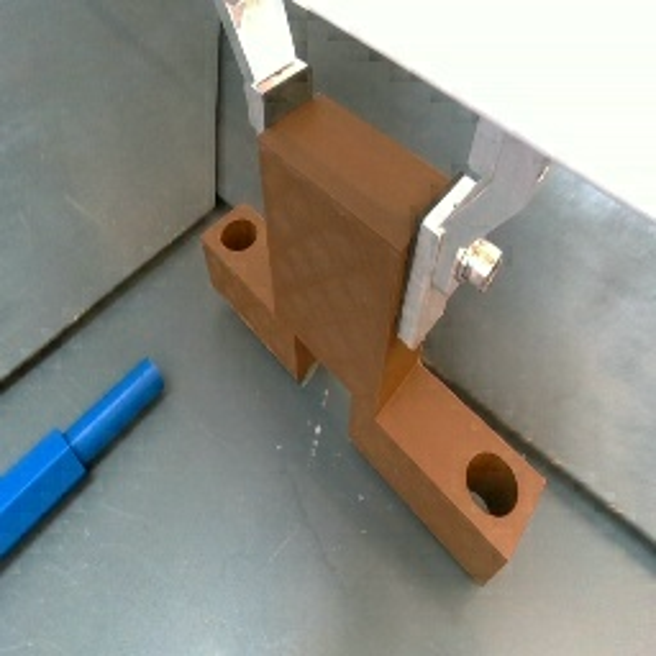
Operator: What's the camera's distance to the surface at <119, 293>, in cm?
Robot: 24.9 cm.
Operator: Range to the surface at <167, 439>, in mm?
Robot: 200 mm.
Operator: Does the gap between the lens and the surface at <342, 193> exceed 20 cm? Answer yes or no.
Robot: No.
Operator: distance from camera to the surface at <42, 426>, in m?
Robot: 0.202 m.
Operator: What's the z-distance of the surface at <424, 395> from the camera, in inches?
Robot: 7.2 in.
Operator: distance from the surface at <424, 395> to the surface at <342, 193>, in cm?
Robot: 8.7 cm.
